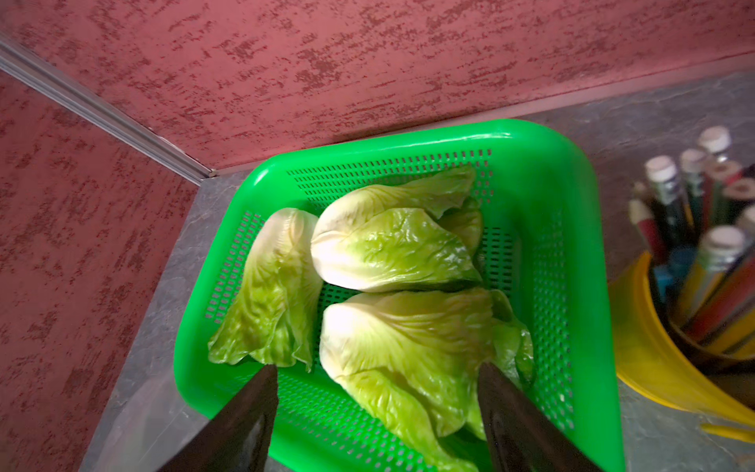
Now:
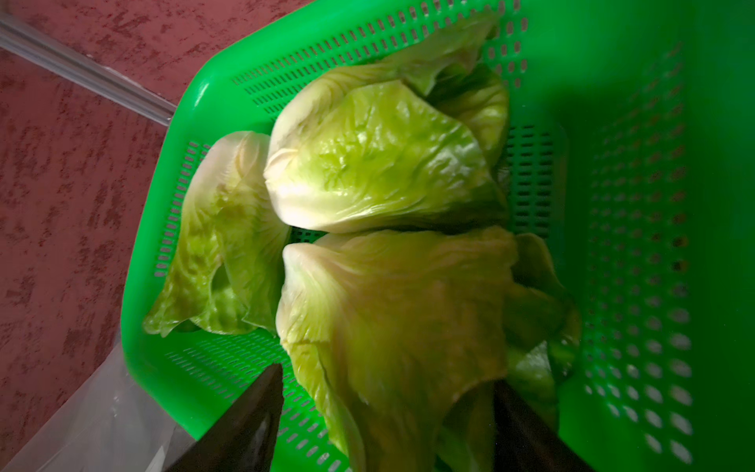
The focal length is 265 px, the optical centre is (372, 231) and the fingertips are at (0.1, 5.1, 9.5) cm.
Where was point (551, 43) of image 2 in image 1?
[507, 185]
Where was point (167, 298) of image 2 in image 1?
[234, 334]
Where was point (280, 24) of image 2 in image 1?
[333, 147]
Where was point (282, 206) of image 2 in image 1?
[323, 269]
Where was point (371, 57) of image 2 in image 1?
[394, 174]
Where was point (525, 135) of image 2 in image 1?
[494, 234]
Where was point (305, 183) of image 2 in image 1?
[349, 256]
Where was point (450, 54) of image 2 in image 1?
[451, 197]
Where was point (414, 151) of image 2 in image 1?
[429, 247]
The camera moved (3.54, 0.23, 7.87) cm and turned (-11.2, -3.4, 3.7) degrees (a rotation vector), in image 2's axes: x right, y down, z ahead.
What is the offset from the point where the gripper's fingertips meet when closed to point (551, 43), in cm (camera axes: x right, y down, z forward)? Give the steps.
Same point in image 1: (507, 185)
Lens distortion: small, but non-square pixels can throw off triangulation
Depth ≈ 14.9 cm
Right of the camera ≈ 10.1 cm
Down from the camera ≈ -9.9 cm
Offset = (right, down, depth) − fingertips = (10.1, -9.9, 14.9) − (0.1, 5.1, 9.5) = (10.0, -15.0, 5.4) cm
Between the fingers? no
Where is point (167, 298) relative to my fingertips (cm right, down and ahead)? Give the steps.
Same point in image 1: (234, 334)
Lens distortion: small
Corrected for the turn = (234, 334) rotated by (11.2, 3.4, -3.7) degrees = (265, 283)
Parallax in x = 265 − 167 = 98 px
Pixels from centre = 265 − 372 = -107 px
Depth = (focal length × move right − pixels from centre × move ahead) / parallax = (265 × 3.54 − (-107) × 7.87) / 98 = (938.1 − (-842.09)) / 98 = 1780.19 / 98 = 18.2 cm
Right of the camera ≈ -14.1 cm
Down from the camera ≈ 4.3 cm
Offset = (right, down, depth) − fingertips = (-14.1, 4.3, 18.2) − (0.1, 5.1, 9.5) = (-14.2, -0.8, 8.7) cm
Between the fingers? no
